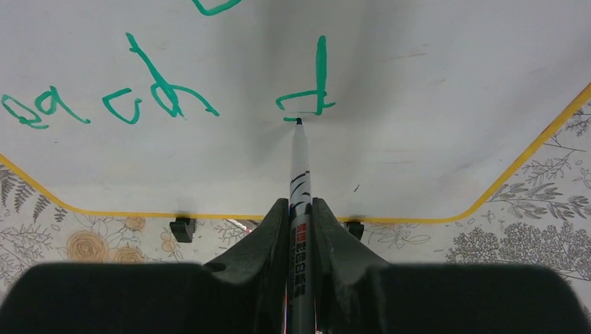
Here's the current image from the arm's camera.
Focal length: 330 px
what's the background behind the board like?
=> It's a pale surface printed with flowers and leaves.
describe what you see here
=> A black gripper holds a marker with its tip against a yellow-edged white board that has green handwriting on it.
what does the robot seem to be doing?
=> writing on a board
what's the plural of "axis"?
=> axes
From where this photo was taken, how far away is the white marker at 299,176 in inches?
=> 6.1
